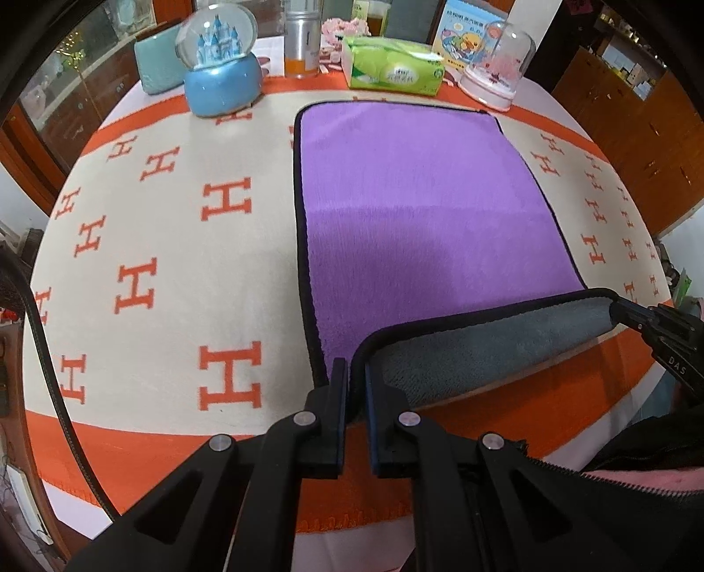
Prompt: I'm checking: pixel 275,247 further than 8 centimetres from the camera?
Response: yes

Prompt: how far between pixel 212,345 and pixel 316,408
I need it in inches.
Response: 4.7 inches

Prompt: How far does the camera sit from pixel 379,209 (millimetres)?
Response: 215 millimetres

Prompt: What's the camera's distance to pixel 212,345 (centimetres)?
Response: 16.9 centimetres

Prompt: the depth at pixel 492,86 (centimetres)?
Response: 29.9 centimetres

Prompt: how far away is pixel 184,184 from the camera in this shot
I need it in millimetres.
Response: 212 millimetres

